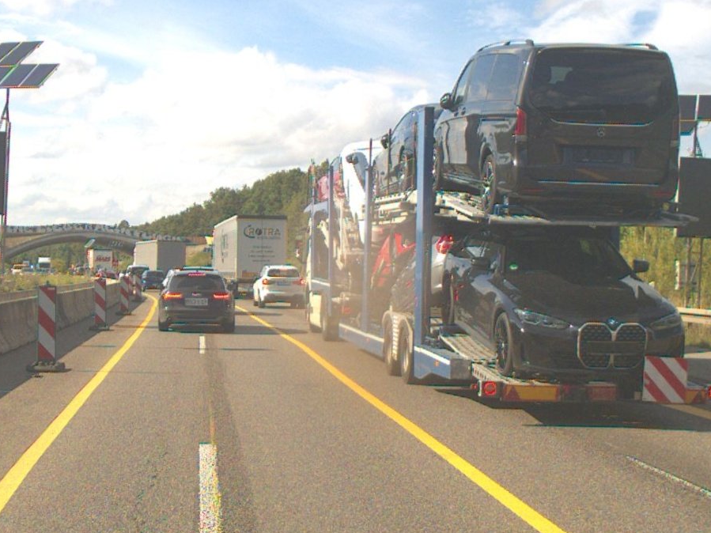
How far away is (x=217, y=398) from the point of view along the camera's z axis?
14.9m

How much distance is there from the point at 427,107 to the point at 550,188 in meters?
3.51

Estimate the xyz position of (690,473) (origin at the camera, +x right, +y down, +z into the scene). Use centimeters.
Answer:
(256, 152, 1017)

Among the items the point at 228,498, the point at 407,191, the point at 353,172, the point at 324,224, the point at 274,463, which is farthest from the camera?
the point at 324,224

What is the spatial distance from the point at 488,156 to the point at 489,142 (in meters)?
0.19

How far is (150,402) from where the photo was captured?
46.7 feet

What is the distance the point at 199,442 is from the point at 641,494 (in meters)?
3.89

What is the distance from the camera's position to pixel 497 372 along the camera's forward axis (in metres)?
13.6

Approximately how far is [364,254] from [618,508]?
16706 millimetres

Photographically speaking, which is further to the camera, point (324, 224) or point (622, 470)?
point (324, 224)

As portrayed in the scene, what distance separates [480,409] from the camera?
14479 millimetres

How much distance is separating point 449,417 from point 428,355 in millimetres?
2761

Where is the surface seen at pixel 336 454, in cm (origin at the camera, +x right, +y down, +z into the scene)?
(-16, 148, 1061)

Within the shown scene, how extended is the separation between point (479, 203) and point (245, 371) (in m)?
5.65

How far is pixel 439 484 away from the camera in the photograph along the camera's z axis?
30.4 feet

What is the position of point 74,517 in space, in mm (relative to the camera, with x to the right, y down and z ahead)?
(-1723, 1474, 7739)

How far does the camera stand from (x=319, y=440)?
11.5 metres

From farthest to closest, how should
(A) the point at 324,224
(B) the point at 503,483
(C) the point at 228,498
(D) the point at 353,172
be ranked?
1. (A) the point at 324,224
2. (D) the point at 353,172
3. (B) the point at 503,483
4. (C) the point at 228,498

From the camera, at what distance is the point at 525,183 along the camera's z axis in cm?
1332

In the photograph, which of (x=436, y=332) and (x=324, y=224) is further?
(x=324, y=224)

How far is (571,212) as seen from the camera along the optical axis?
47.3 ft

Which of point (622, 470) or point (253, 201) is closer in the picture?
point (622, 470)

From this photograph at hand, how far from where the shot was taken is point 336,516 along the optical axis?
7.93m
